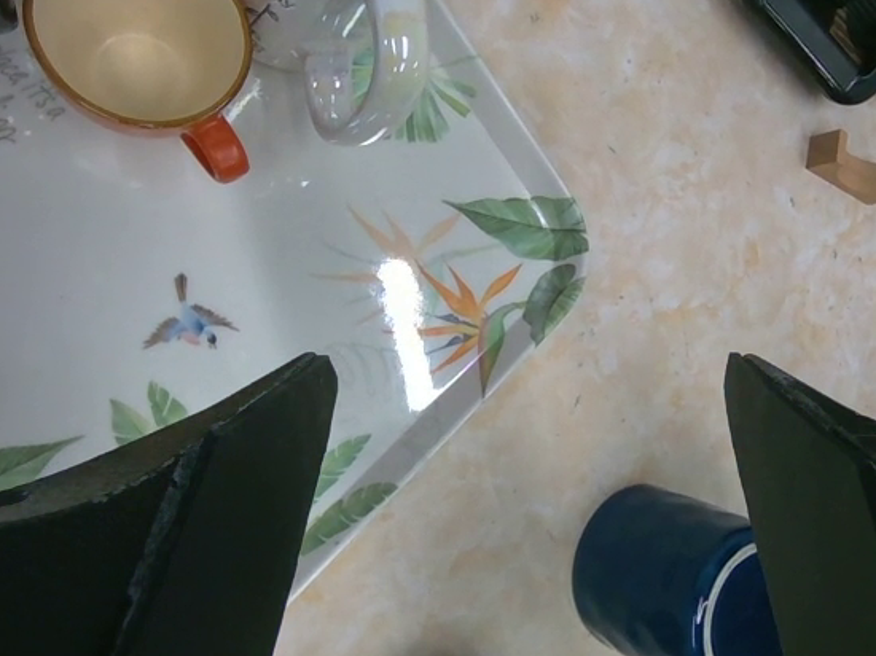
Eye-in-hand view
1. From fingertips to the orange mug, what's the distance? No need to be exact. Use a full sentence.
The orange mug lies roughly 0.21 metres from the fingertips.
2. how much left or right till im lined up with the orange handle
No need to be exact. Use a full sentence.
The left/right displacement of the orange handle relative to the tool tip is 0.11 metres to the left.
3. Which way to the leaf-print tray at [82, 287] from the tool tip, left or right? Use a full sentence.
The lateral correction needed for the leaf-print tray is to the left.
